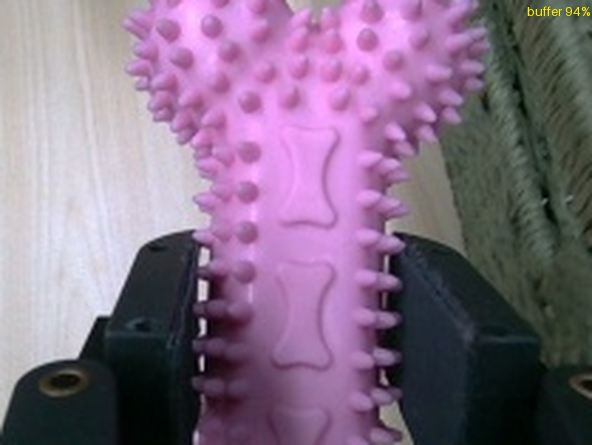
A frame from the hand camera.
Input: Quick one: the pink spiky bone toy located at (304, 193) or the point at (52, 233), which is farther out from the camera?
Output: the point at (52, 233)
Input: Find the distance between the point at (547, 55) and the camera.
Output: around 14.8 centimetres
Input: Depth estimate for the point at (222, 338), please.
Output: around 7.6 centimetres
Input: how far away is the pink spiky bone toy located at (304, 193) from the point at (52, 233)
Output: around 22.7 centimetres
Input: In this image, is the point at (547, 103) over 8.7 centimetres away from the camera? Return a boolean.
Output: true
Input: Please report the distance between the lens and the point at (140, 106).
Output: around 28.7 centimetres
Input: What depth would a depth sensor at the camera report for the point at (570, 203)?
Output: around 14.7 centimetres
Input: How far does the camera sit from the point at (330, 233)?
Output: around 7.4 centimetres
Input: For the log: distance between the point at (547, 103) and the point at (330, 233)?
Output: around 9.8 centimetres
